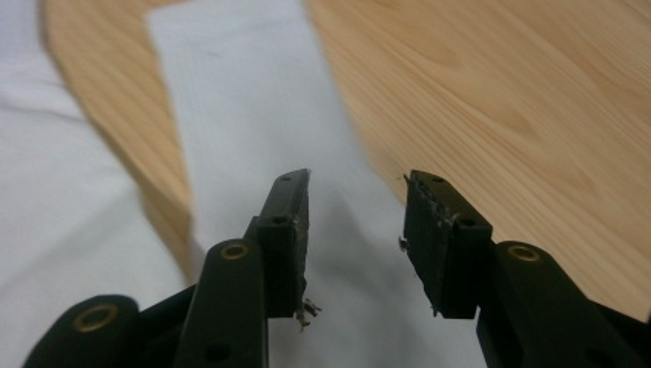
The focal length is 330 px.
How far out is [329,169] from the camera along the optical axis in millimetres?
142

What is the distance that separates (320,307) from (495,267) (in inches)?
2.94

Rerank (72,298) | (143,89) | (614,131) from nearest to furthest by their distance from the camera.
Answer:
(72,298) → (143,89) → (614,131)

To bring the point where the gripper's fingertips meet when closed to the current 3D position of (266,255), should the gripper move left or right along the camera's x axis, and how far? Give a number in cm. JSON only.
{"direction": "left", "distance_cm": 2.2}

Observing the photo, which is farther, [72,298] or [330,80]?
[330,80]

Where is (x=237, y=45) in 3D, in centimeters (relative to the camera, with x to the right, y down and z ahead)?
(-4.1, -6.4, 15.4)

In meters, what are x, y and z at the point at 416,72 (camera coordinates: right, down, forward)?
(0.044, -0.054, 0.161)

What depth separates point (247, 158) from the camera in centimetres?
14.0

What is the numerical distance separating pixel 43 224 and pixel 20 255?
0.040 ft

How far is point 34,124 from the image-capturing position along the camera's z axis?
13.1 cm

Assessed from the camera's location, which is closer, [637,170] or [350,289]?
[350,289]

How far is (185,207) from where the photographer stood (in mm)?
131

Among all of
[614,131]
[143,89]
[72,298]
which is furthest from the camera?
[614,131]

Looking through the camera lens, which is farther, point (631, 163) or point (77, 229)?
point (631, 163)

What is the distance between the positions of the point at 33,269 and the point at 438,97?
17.8cm

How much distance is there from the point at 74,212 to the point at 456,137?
0.16 m

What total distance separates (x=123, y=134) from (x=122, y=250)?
0.158ft

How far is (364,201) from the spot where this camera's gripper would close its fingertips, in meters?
0.03

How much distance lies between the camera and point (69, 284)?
0.12 meters

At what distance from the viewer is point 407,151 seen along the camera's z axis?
14.9cm

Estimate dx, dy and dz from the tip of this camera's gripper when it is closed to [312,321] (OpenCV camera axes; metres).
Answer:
(-0.013, 0.045, 0.012)

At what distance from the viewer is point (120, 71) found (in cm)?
14.5

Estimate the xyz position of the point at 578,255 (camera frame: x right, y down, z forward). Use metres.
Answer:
(0.110, 0.031, 0.143)

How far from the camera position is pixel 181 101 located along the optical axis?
14.4 cm

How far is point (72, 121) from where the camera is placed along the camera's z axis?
13.3cm

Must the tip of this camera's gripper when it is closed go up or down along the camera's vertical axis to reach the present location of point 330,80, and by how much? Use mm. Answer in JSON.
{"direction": "up", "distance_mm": 54}

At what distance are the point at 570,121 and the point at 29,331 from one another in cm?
24.0
